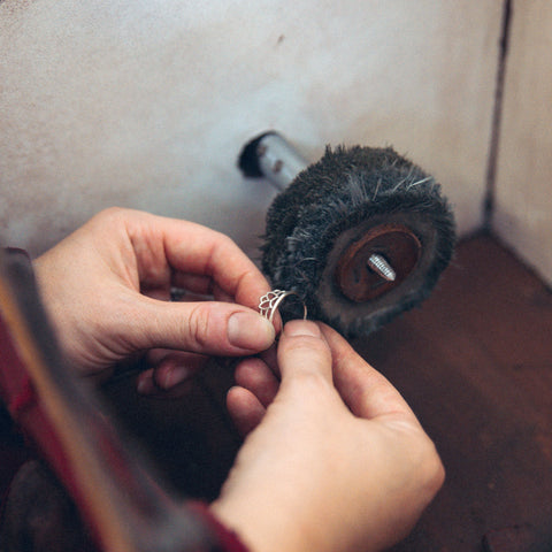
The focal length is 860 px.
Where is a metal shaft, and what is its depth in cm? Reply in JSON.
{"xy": [285, 174], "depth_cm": 40.7}
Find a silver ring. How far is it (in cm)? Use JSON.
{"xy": [275, 301], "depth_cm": 37.1}
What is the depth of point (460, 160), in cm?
48.5
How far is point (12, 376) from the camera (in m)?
0.31
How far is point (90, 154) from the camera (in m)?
0.39
